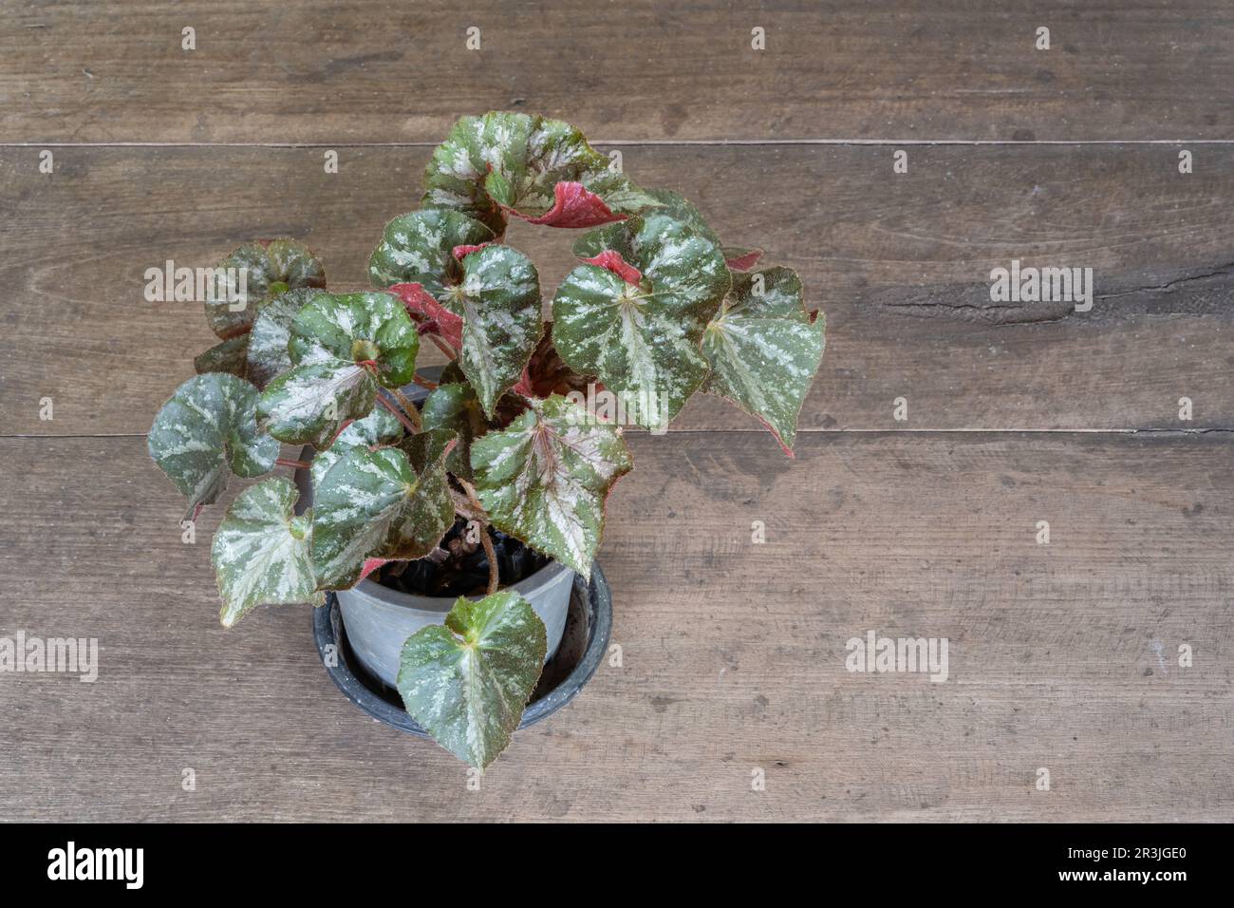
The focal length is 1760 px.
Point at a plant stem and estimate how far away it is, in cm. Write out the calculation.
Pixel: (482, 534)
Edges: (465, 480), (496, 591)
Span in the image = sqrt((496 - 465)**2 + (591 - 480)**2) = 115 px
Physical span ~ 5.8 cm
Distance = focal length * physical span / span in the image = 1760 * 5.8 / 115 = 88.8 cm
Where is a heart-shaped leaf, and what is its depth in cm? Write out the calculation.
Pixel: (527, 173)
Edges: (431, 160), (653, 198)
Span in the image = sqrt((653 - 431)**2 + (198 - 160)**2) = 225 px
Physical span ~ 11.0 cm
Distance = focal length * physical span / span in the image = 1760 * 11.0 / 225 = 86.0 cm
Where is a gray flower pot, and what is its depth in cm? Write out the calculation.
Pixel: (411, 614)
Edges: (342, 590), (564, 614)
Span in the image = sqrt((564 - 342)**2 + (614 - 590)**2) = 223 px
Physical span ~ 12.2 cm
Distance = focal length * physical span / span in the image = 1760 * 12.2 / 223 = 96.3 cm
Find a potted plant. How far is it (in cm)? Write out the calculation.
Pixel: (476, 434)
Edges: (223, 612), (702, 221)
Span in the image = sqrt((702 - 223)**2 + (612 - 221)**2) = 618 px
Physical span ~ 29.5 cm
Distance = focal length * physical span / span in the image = 1760 * 29.5 / 618 = 84.0 cm
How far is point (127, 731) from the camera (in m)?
1.112
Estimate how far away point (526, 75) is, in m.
1.289
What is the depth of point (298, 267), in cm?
90.3
